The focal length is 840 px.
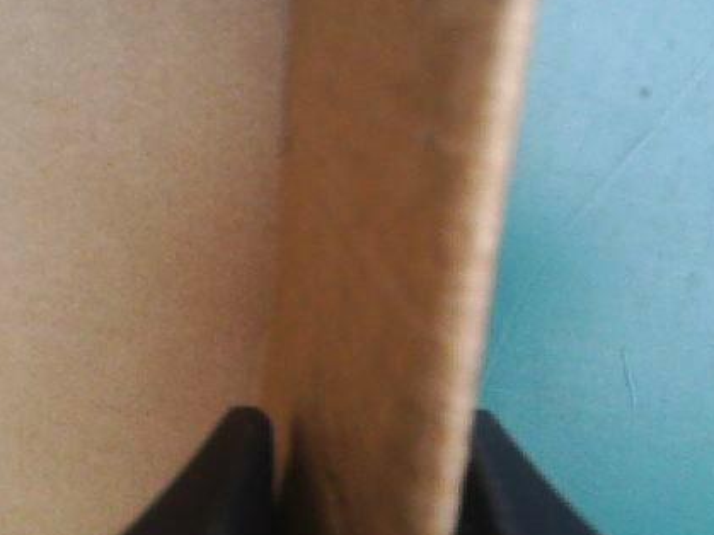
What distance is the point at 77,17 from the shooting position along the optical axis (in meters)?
0.150

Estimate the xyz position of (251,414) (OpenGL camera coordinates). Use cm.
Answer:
(-1.4, -2.0, -11.5)

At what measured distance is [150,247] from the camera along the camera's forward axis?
0.527 feet

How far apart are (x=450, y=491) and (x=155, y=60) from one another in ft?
0.323

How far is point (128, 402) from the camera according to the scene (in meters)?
0.169

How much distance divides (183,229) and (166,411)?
0.123 feet

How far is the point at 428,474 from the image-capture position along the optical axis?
0.090 m

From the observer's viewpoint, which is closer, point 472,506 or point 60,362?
point 472,506

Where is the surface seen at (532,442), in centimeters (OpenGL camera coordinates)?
(3.5, -3.5, -17.0)

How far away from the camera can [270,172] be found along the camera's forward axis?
0.513 feet

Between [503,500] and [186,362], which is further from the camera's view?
[186,362]

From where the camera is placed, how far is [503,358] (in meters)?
0.166

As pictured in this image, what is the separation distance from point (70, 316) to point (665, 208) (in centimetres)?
11.5

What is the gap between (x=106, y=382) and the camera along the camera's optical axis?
168 millimetres

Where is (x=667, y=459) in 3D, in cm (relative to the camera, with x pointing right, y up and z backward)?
(6.2, -3.8, -17.1)

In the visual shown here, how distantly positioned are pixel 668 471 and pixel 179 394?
0.325ft

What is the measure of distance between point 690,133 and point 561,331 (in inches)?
1.72

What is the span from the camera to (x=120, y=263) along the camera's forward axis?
0.162m

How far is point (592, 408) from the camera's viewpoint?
16.8 cm

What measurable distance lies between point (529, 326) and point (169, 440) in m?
0.075

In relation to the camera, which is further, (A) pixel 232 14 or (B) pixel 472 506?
(A) pixel 232 14
